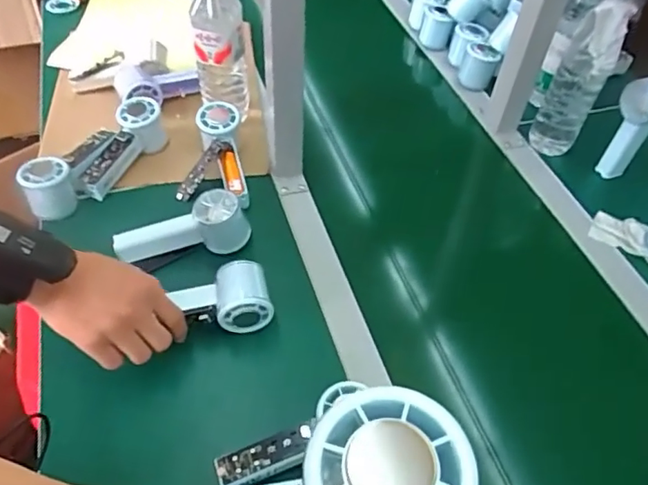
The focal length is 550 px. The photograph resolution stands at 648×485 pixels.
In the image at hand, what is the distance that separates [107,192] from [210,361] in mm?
264

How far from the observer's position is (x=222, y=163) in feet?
2.355

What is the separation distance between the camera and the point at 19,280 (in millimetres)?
442

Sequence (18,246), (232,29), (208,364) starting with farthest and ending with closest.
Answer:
(232,29), (208,364), (18,246)

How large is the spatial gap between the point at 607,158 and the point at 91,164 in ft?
2.298

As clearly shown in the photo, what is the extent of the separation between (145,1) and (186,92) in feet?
1.105

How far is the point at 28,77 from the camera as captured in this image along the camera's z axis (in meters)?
1.175

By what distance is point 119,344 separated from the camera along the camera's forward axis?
0.502 metres

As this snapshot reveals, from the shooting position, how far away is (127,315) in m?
0.496

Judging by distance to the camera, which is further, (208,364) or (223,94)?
(223,94)

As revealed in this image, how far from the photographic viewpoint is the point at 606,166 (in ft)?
2.562

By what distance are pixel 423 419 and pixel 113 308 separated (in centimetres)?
36.9

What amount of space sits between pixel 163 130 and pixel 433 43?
0.498 meters

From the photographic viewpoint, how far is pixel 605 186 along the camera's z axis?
0.794 meters

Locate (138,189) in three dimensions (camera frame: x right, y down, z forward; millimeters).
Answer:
(-242, -70, 713)

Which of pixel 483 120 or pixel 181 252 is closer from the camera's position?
pixel 181 252

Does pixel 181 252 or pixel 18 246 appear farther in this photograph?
pixel 181 252

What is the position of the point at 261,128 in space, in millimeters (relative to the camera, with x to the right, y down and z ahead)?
(-94, -171, 817)

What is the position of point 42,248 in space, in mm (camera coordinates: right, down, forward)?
(-221, 5, 429)

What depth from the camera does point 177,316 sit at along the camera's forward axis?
0.541 m

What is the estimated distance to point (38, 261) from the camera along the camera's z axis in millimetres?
427

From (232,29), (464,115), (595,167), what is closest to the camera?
(232,29)

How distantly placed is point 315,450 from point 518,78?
753 mm
